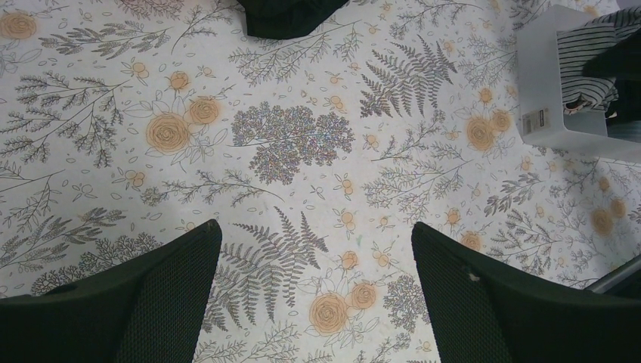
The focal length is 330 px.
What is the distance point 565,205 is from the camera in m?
0.432

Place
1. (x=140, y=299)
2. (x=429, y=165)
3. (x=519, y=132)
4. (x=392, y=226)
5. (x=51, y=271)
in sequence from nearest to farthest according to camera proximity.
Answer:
(x=140, y=299), (x=51, y=271), (x=392, y=226), (x=429, y=165), (x=519, y=132)

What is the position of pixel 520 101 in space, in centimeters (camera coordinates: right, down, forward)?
(27.0, -11.3, 43.8)

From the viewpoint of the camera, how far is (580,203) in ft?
1.442

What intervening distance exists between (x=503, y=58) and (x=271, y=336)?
18.02 inches

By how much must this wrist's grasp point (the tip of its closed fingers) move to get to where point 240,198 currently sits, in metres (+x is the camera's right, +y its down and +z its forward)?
(-0.078, -0.005, 0.170)

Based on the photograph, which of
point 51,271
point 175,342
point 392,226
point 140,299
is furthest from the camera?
point 392,226

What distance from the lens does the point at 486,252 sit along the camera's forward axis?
386mm

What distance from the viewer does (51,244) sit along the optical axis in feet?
0.889

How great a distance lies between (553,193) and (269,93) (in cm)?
39.0

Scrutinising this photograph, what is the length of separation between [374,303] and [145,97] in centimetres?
30.8

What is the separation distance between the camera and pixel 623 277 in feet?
1.429

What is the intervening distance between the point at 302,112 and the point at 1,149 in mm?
268

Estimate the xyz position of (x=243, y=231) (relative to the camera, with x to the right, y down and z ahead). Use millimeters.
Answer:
(-77, 45, 315)

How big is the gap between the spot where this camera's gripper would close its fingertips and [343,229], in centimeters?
19.7

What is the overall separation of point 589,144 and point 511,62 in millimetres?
148

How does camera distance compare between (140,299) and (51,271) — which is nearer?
(140,299)

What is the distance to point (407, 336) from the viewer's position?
1.122 ft

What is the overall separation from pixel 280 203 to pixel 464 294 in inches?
9.81

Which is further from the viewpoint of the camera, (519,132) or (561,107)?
(519,132)

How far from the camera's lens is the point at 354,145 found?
0.362m

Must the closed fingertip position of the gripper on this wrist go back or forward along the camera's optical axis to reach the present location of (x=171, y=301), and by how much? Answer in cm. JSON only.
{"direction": "back", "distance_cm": 5.1}

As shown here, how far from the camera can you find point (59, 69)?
0.295 metres

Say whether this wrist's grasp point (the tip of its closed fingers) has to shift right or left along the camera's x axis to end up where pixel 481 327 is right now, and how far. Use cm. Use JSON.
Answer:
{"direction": "right", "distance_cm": 4.4}

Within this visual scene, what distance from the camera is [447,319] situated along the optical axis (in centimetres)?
10.8

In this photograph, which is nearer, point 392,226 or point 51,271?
point 51,271

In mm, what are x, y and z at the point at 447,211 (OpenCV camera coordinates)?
(146, 31, 381)
